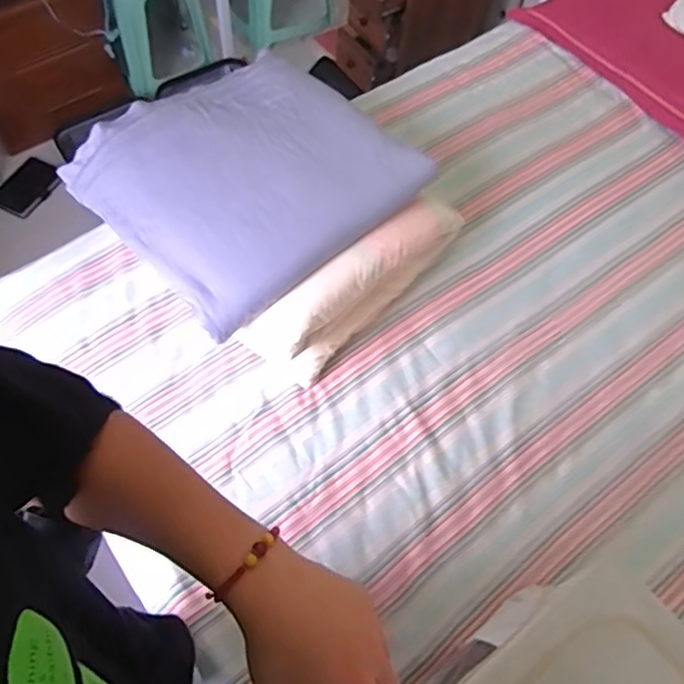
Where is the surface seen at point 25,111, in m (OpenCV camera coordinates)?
(-1.012, -0.738, 1.988)

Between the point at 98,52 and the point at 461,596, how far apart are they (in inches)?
71.83

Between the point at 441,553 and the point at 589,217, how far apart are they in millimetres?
841

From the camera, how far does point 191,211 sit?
106.8cm

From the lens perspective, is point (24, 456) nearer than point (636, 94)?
Yes

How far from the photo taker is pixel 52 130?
2071 mm

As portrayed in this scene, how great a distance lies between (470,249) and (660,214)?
0.458 meters

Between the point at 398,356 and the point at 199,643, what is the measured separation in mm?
623

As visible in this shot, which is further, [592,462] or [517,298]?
[517,298]

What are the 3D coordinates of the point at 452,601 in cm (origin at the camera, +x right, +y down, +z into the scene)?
(18.3, 43.0, 105.0)

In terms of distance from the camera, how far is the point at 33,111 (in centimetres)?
199.6

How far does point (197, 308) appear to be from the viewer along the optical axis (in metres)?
1.028

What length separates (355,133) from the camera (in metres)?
1.193

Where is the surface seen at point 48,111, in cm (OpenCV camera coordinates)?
(-95.3, -74.9, 201.9)

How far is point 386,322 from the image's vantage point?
129.2cm

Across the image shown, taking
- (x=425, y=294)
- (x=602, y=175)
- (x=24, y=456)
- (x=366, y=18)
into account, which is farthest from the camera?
(x=366, y=18)

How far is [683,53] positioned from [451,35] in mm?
696

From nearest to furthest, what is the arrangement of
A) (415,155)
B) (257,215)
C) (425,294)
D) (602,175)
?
(257,215) < (415,155) < (425,294) < (602,175)

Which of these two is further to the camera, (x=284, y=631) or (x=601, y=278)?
(x=601, y=278)

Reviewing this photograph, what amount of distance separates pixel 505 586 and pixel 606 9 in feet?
5.189

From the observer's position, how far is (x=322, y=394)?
1224 millimetres

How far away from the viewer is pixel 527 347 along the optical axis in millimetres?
1294

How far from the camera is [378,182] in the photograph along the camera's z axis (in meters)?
1.141
